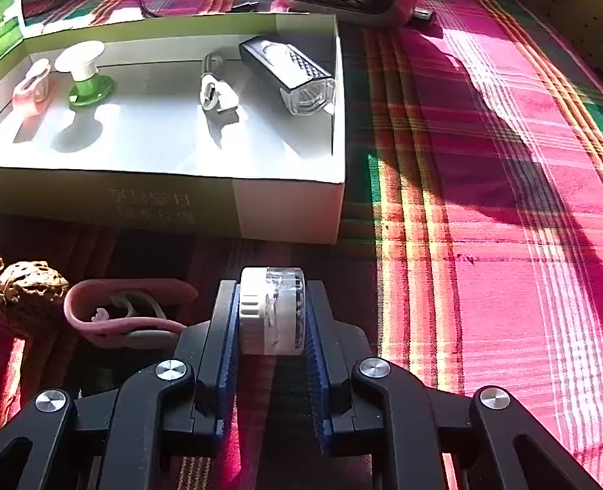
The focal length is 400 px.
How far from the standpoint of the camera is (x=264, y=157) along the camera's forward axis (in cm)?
18.6

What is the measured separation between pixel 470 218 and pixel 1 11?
0.45 meters

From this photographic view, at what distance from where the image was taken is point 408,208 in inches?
6.76

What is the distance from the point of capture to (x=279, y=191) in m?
0.13

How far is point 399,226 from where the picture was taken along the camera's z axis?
0.17 meters

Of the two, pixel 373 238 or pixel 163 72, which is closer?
pixel 373 238

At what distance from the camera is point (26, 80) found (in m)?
0.20

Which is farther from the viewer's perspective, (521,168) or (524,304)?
(521,168)

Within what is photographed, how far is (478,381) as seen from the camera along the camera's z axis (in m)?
0.13

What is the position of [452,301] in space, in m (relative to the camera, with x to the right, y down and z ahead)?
(0.059, 0.023, 0.146)

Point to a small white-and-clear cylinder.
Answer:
(273, 309)

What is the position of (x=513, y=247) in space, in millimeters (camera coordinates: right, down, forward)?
(95, 4, 159)

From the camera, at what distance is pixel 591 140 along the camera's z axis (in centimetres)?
20.5

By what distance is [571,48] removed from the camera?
11.37 inches

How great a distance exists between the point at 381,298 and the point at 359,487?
70mm

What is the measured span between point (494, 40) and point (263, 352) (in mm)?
315

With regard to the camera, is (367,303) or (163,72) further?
(163,72)

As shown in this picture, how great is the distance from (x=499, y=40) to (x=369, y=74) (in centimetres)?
15.2
